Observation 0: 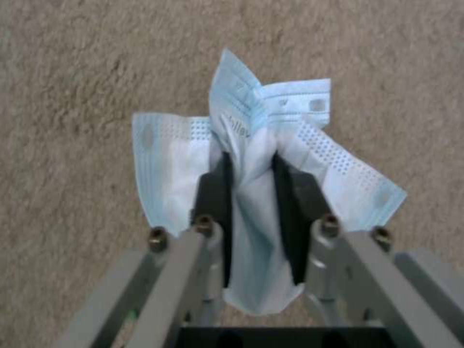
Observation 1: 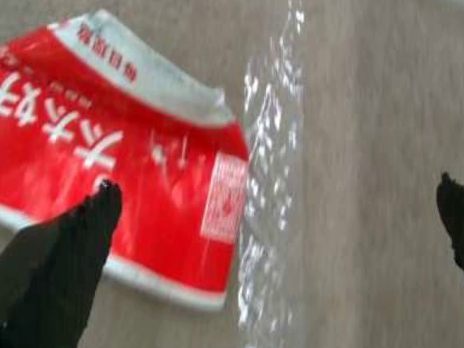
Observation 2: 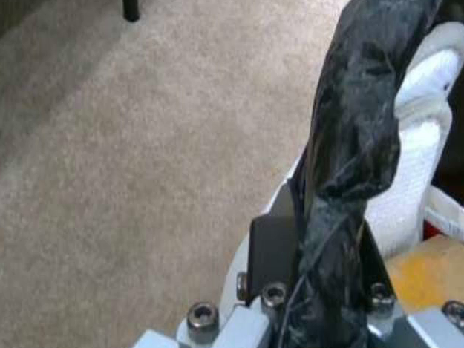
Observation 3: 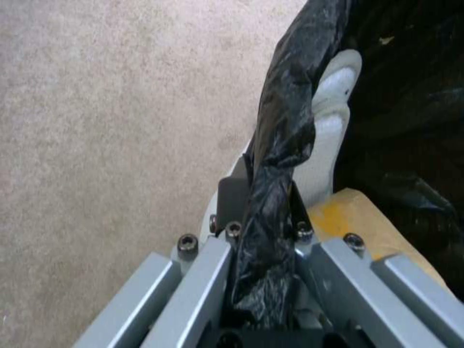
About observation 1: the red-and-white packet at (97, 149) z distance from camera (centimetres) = 22
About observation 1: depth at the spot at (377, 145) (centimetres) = 31
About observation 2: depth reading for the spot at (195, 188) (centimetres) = 50
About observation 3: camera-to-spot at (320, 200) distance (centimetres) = 19
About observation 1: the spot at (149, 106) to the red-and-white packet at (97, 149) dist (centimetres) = 4
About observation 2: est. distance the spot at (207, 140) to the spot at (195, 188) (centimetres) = 7
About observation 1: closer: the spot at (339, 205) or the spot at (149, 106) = spot at (149, 106)
